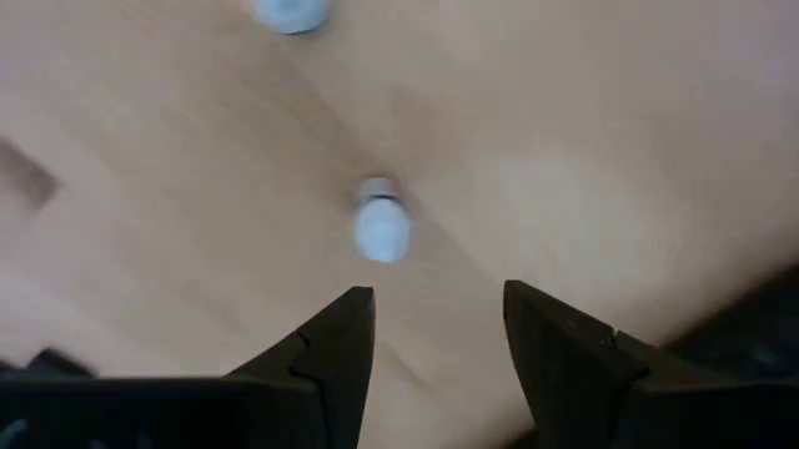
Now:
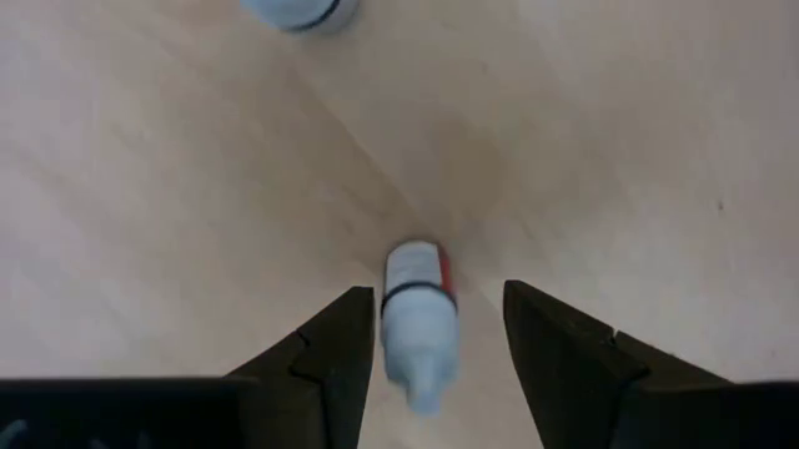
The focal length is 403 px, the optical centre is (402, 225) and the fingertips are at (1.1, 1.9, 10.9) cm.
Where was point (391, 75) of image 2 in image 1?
[356, 62]
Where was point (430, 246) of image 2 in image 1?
[391, 181]
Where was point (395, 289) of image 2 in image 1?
[366, 202]
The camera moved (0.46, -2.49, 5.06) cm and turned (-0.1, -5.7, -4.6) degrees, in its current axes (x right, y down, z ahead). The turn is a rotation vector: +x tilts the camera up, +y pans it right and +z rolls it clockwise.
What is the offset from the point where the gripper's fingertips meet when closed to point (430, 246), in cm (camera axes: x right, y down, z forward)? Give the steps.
In image 1: (391, 181)
Lens distortion: small
Without the rotation = (391, 181) rotated by (0.1, 5.7, 4.6) degrees = (435, 181)
Disparity in y = 181 - 246 = -65 px
Pixels from centre = 181 - 225 = -44 px
Depth = (focal length * move down - pixels from centre * move ahead) / disparity = (403 * (-2.49) - (-44) * 5.06) / (-65) = (-1003.47 - (-222.64)) / (-65) = -780.83 / (-65) = 12.0 cm
Right of the camera = (x - centre x) * depth / focal length = (430 - 402) * 12.0 / 403 = 0.8 cm
Down from the camera = (y - centre y) * depth / focal length = (246 - 225) * 12.0 / 403 = 0.6 cm
Offset = (right, down, depth) - fingertips = (0.8, 0.6, 12.0) - (1.1, 1.9, 10.9) = (-0.3, -1.3, 1.1) cm
Between the fingers? maybe
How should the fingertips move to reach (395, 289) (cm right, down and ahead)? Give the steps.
In image 1: (366, 202)
Lens distortion: small
Without the rotation = (366, 202) rotated by (0.1, 5.7, 4.6) degrees = (408, 200)
Disparity in y = 200 - 289 = -89 px
Pixels from centre = 200 - 225 = -25 px
Depth = (focal length * move down - pixels from centre * move ahead) / disparity = (403 * (-2.49) - (-25) * 5.06) / (-89) = (-1003.47 - (-126.5)) / (-89) = -876.97 / (-89) = 9.9 cm
Right of the camera = (x - centre x) * depth / focal length = (395 - 402) * 9.9 / 403 = -0.2 cm
Down from the camera = (y - centre y) * depth / focal length = (289 - 225) * 9.9 / 403 = 1.6 cm
Offset = (right, down, depth) - fingertips = (-0.2, 1.6, 9.9) - (1.1, 1.9, 10.9) = (-1.3, -0.3, -1.0) cm
Between the fingers? yes
